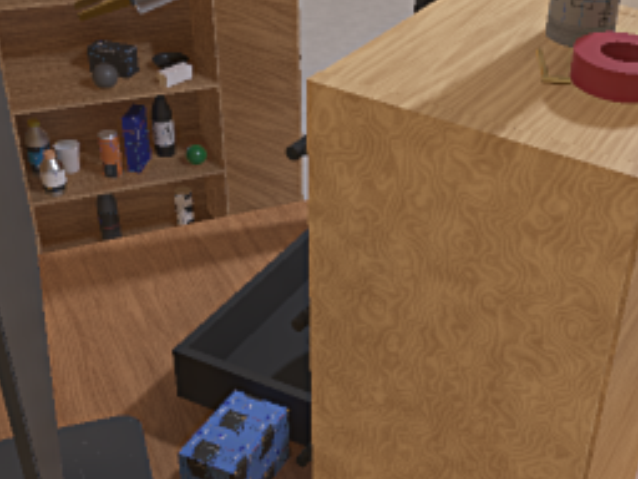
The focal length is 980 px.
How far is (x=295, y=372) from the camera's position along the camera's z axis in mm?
1277

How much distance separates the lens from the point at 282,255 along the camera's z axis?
4.500ft

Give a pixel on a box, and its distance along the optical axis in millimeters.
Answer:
[235,455], 1057 millimeters

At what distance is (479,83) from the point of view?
1.910 feet

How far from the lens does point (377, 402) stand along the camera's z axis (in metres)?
0.683

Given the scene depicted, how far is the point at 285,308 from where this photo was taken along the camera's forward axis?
1391mm

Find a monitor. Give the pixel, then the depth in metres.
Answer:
(90, 450), 1.163 metres

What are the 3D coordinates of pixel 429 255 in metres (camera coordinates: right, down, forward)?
(0.067, 0.010, 0.593)

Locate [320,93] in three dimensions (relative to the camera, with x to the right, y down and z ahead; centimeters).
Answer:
(0.1, -8.5, 58.1)

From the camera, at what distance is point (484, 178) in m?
0.543

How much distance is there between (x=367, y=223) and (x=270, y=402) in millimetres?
557

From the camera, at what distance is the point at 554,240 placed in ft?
1.760

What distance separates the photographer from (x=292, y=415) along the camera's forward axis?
1154 mm
